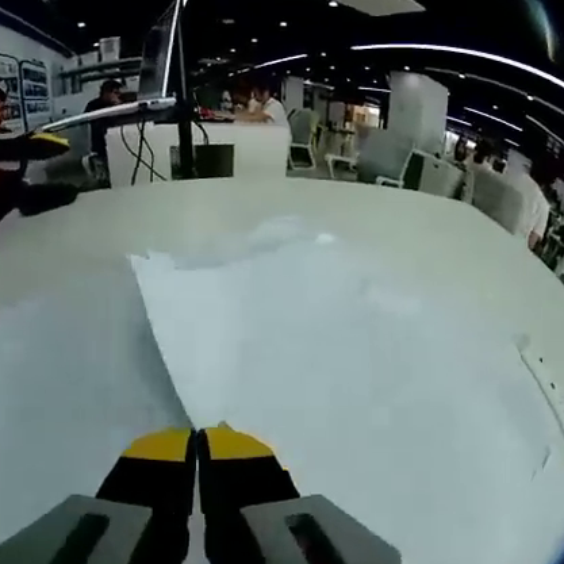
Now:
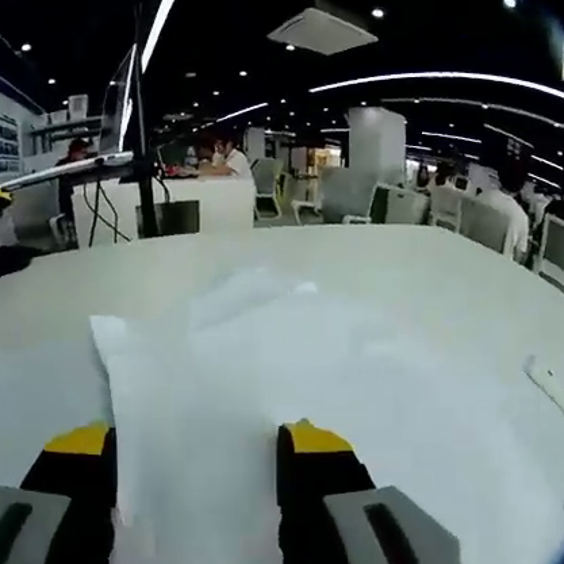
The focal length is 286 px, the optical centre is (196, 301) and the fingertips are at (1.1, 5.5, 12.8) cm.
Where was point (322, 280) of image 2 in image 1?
[343, 233]
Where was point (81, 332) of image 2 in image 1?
[121, 266]
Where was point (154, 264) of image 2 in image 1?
[191, 204]
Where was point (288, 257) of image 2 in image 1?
[316, 209]
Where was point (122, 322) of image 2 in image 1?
[160, 256]
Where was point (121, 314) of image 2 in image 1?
[158, 249]
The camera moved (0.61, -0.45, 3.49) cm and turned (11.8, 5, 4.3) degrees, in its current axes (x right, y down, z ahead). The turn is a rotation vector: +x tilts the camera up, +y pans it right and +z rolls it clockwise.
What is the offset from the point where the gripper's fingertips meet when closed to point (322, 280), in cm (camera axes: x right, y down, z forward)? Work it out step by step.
Same point in image 1: (343, 233)
Lens distortion: too large to triangulate
Depth ≈ 27.7 cm
Right of the camera ≈ 13.2 cm
Down from the camera ≈ -2.2 cm
From the fingertips = (right, down, depth) - fingertips = (13.2, -2.2, 27.7) - (1.1, 5.5, 12.8) = (12.1, -7.7, 14.9) cm
Between the fingers? no
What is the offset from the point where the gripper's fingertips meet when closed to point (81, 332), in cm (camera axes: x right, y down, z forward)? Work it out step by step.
Same point in image 1: (121, 266)
Lens distortion: too large to triangulate
Depth ≈ 21.1 cm
Right of the camera ≈ -9.0 cm
Down from the camera ≈ 2.4 cm
From the fingertips = (right, down, depth) - fingertips = (-9.0, 2.4, 21.1) - (1.1, 5.5, 12.8) = (-10.1, -3.1, 8.3) cm
Between the fingers? no
